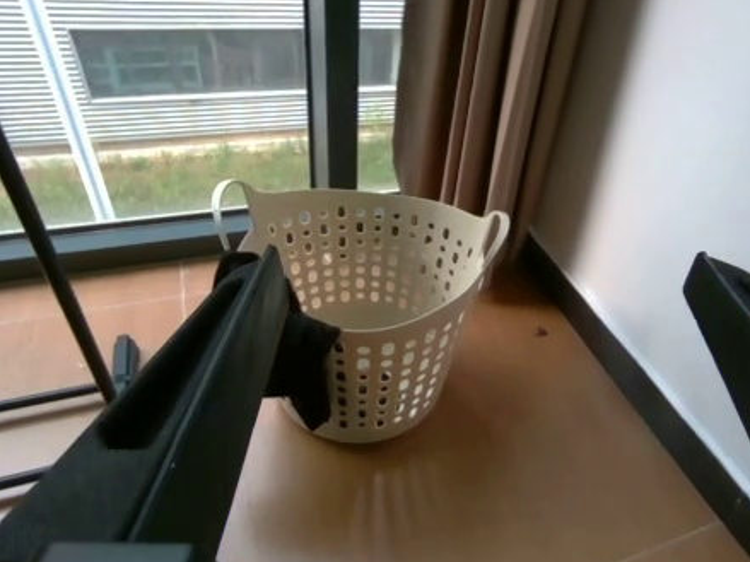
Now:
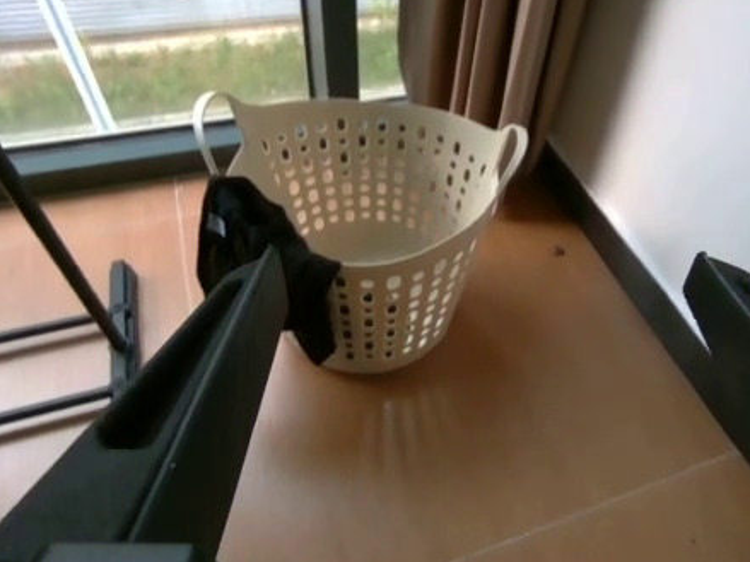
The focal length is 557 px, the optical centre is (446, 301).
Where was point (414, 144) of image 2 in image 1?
[407, 230]
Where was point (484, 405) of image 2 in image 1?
[472, 477]
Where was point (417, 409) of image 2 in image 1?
[408, 481]
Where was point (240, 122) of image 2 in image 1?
[251, 208]
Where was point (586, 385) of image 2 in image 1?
[571, 457]
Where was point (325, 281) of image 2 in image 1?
[324, 346]
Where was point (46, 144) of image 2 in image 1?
[57, 230]
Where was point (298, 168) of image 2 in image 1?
[300, 250]
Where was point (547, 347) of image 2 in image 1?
[532, 421]
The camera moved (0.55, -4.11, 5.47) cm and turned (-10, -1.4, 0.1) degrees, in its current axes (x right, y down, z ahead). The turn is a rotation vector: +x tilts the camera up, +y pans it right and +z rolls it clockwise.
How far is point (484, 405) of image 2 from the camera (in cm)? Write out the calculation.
In image 1: (472, 477)
Lens distortion: small
Corrected for the turn = (472, 477) rotated by (10, 1.4, -0.1) degrees = (485, 375)
Parallax in y = 375 − 405 = -30 px
Pixels from centre = 375 − 301 = 74 px
Depth = (focal length × move down − pixels from centre × move ahead) / parallax = (557 × (-4.11) − 74 × 5.47) / (-30) = (-2289.27 − 404.78) / (-30) = -2694.05 / (-30) = 89.8 cm
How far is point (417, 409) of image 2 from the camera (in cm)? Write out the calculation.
In image 1: (408, 481)
Lens distortion: small
Corrected for the turn = (408, 481) rotated by (10, 1.4, -0.1) degrees = (423, 378)
Parallax in y = 378 − 409 = -31 px
Pixels from centre = 378 − 301 = 77 px
Depth = (focal length × move down − pixels from centre × move ahead) / parallax = (557 × (-4.11) − 77 × 5.47) / (-31) = (-2289.27 − 421.19) / (-31) = -2710.46 / (-31) = 87.4 cm
